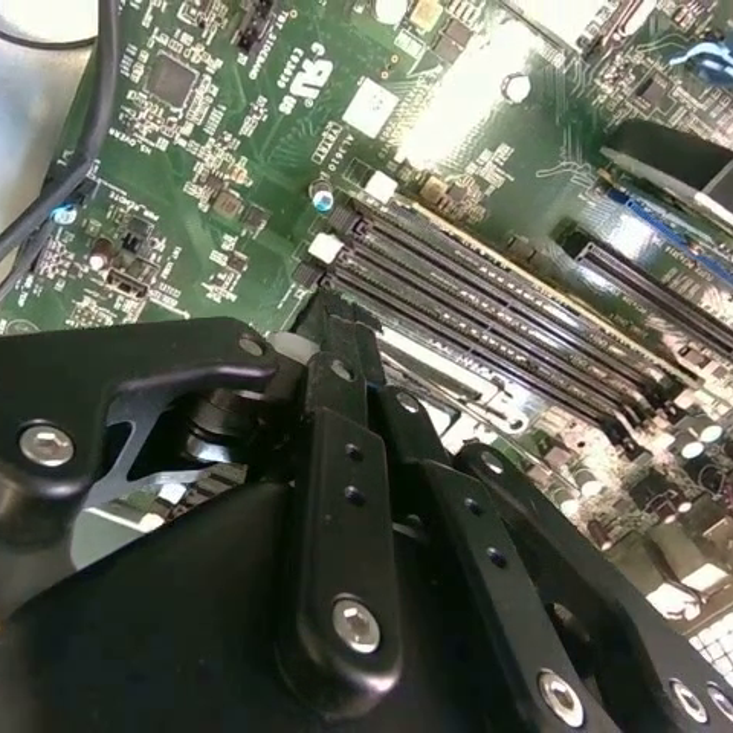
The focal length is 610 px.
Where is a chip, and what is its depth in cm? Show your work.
Location: (171, 80)
Edge pixels: (151, 71), (189, 91)
Apparent size = sqrt((189 - 151)^2 + (91 - 71)^2) = 43 px
Physical size ≈ 1.2 cm
Depth = focal length * physical size / apparent size = 610 * 1.2 / 43 = 17.0 cm
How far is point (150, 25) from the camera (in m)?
0.163
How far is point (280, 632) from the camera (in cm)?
6.3
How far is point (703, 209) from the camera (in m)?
0.132
